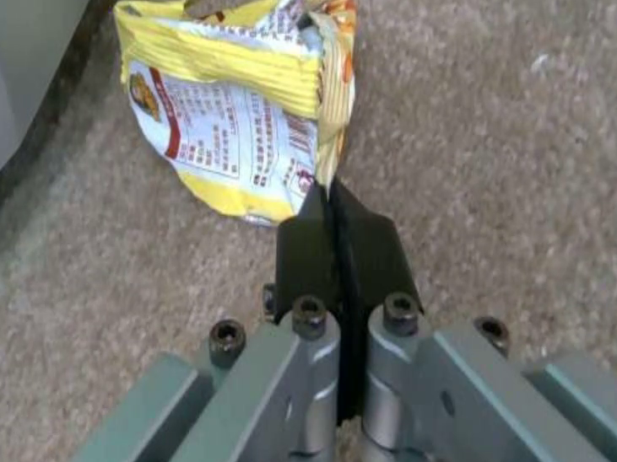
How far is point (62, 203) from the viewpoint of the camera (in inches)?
7.10

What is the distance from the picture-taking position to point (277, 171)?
0.473 feet

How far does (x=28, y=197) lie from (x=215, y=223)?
0.319ft

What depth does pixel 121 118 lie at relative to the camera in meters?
0.184

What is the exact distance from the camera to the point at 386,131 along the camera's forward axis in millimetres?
154

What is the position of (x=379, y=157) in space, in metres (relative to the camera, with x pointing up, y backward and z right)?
(0.020, -0.152, 0.026)

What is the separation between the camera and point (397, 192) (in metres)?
0.146

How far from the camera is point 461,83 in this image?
0.151m

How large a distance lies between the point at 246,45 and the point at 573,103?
4.29 inches

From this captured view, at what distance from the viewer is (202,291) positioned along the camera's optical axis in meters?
0.155

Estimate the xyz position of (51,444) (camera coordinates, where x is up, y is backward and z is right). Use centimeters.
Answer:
(-6.2, -15.5, -9.9)

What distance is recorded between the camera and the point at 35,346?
16.7 centimetres

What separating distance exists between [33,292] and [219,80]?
0.375 feet

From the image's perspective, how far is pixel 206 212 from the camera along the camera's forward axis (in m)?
0.164

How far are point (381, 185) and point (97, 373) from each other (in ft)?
0.398

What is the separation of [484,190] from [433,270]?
1.05 inches

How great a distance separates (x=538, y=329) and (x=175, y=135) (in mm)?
131

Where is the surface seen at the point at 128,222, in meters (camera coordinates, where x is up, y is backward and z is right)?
(0.003, -0.171, -0.077)
